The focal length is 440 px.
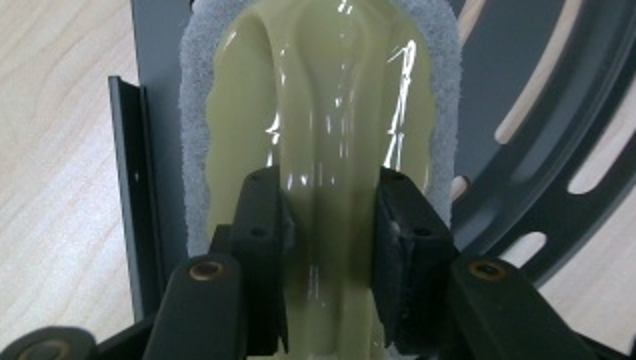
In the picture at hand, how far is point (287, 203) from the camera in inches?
3.65

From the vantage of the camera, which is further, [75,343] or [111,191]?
[111,191]

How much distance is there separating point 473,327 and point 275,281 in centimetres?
3.2

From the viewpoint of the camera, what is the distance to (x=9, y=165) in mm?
159

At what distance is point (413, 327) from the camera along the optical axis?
0.267ft

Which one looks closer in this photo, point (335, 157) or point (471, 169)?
point (335, 157)

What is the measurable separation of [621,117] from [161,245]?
0.200 meters

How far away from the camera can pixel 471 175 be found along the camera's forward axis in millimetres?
192

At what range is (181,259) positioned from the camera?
174 millimetres

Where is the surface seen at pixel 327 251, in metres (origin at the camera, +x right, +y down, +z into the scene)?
(0.002, 0.015, 0.093)

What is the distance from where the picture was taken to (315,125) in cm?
9.0

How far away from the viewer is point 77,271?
16.9cm

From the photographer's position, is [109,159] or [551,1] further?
[551,1]

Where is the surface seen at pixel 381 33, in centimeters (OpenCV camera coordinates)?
(1.3, -3.2, 9.5)

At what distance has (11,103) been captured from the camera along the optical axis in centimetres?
15.7

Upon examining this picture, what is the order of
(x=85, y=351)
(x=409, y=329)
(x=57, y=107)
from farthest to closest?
(x=57, y=107)
(x=409, y=329)
(x=85, y=351)

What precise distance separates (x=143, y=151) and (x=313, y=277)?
9.6 cm

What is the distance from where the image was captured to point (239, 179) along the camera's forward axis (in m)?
0.110

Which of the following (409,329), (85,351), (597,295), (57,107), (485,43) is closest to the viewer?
(85,351)

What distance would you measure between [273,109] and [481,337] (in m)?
0.061

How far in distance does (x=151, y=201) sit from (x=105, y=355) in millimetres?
110

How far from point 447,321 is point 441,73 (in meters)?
0.068

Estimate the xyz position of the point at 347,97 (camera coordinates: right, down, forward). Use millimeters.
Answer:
(6, -17, 91)
